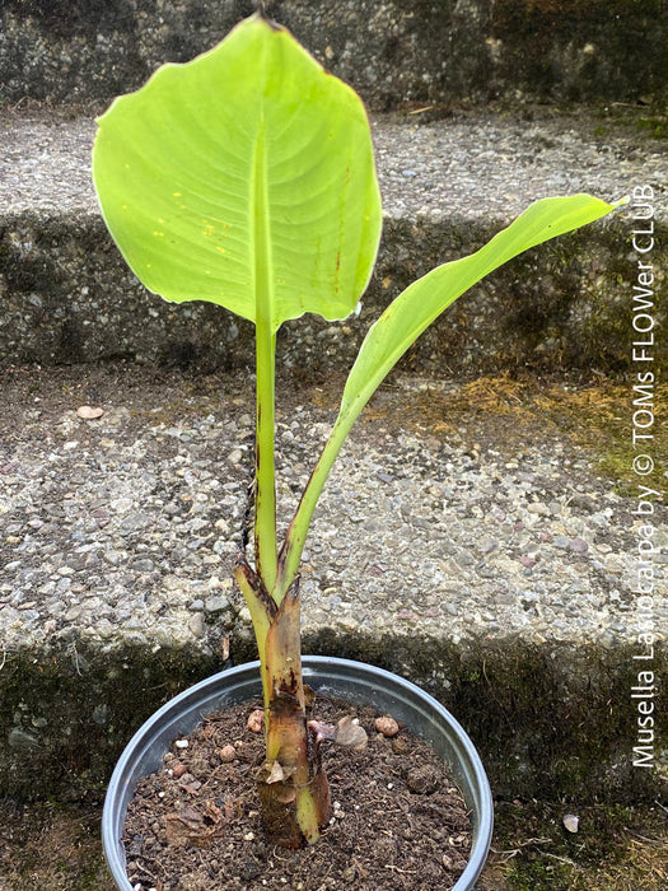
How wide does the black plastic pot measure in cm?
17.6 cm
Seen from the camera, which is farther off, the small green leaf at (411,329) or the black plastic pot?
the black plastic pot
